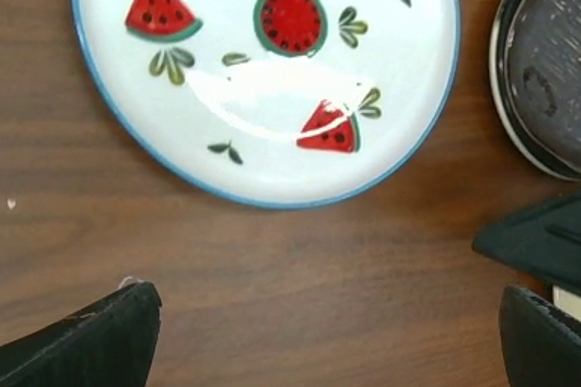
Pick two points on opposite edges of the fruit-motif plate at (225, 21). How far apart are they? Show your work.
Physical size ≈ 20.6 cm
Opposite edges: (76, 21), (459, 21)
Apparent size = 459 − 76 = 383 px
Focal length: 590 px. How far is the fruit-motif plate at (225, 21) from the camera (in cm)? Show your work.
Distance = focal length × physical size / apparent size = 590 × 20.6 / 383 = 31.7 cm
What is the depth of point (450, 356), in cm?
37.7
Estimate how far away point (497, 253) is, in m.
0.276
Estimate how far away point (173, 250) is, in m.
0.300
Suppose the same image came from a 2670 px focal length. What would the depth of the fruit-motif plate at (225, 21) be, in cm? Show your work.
Distance = focal length × physical size / apparent size = 2670 × 20.6 / 383 = 143.6 cm
